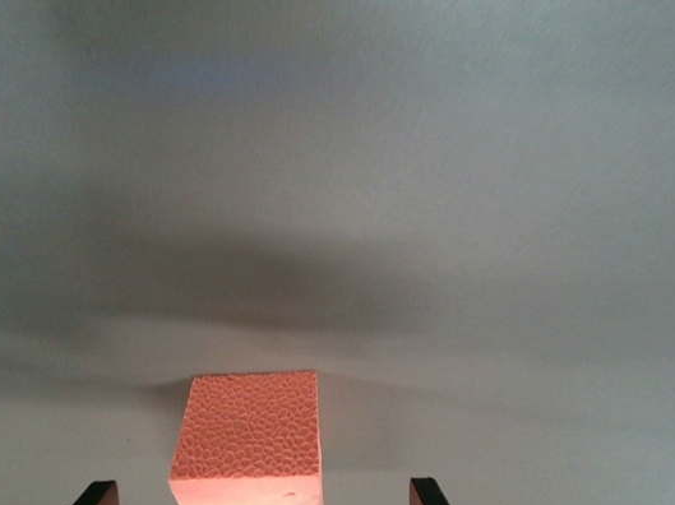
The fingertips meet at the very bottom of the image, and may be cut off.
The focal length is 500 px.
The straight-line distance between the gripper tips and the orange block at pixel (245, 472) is 4.1 cm.
